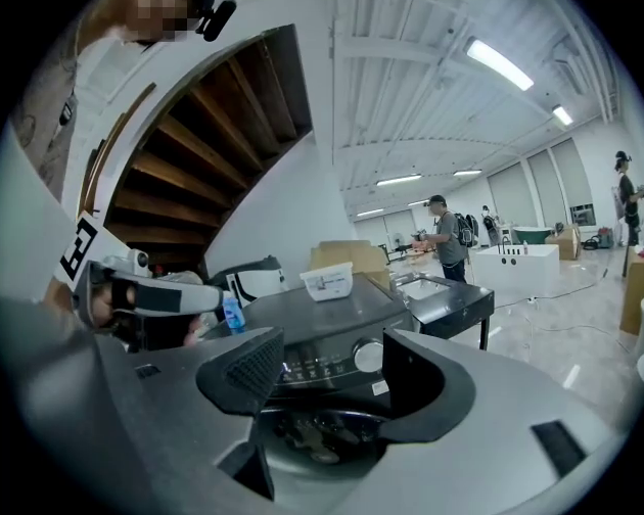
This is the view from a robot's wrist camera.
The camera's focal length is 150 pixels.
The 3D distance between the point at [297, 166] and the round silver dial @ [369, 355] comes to 1.95 metres.
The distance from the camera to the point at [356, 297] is 0.43 metres.
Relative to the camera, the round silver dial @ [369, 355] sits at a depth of 0.25 metres.
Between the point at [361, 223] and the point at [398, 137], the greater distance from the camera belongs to the point at [361, 223].
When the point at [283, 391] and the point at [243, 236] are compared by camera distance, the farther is the point at [243, 236].
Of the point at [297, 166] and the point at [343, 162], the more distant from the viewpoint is the point at [343, 162].
